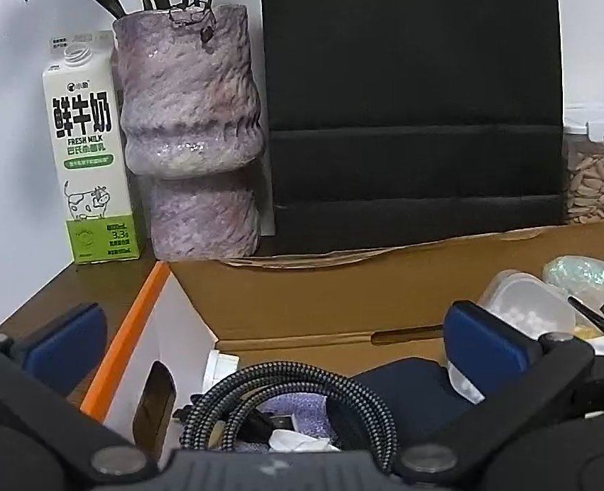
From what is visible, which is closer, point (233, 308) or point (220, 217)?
point (233, 308)

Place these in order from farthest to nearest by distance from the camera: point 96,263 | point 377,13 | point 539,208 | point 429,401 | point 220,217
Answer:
point 96,263 → point 220,217 → point 539,208 → point 377,13 → point 429,401

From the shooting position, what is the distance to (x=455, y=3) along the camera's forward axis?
386mm

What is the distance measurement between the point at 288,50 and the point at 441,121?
0.464 ft

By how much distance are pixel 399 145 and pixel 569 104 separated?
0.764 ft

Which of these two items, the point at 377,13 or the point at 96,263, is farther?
the point at 96,263

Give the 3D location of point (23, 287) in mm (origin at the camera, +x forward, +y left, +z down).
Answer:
(682, 393, 70)

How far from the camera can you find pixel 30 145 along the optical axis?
1.962 feet

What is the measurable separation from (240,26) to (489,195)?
0.870 feet

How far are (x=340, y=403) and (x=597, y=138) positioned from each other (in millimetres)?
327

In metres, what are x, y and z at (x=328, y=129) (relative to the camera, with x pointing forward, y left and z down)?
(0.438, -0.022, -0.097)

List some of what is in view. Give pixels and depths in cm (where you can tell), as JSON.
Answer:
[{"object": "coiled braided cable", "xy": [281, 399]}, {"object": "dark blue cloth", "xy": [416, 385], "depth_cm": 25.8}, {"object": "crumpled tissue", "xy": [299, 442]}, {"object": "milk carton", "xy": [89, 155], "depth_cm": 48.5}, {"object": "black paper bag", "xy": [412, 69], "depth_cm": 41.3}]

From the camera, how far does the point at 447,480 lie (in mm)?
60

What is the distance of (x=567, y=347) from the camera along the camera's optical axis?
95 millimetres

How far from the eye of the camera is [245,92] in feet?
1.50

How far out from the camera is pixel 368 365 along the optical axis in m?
0.34

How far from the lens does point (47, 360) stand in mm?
109

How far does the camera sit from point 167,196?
0.48m
